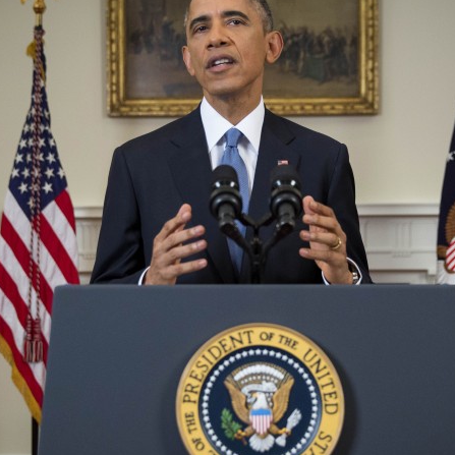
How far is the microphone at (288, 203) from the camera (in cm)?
149.3
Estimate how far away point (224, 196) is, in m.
1.492
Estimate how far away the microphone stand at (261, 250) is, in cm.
156.2
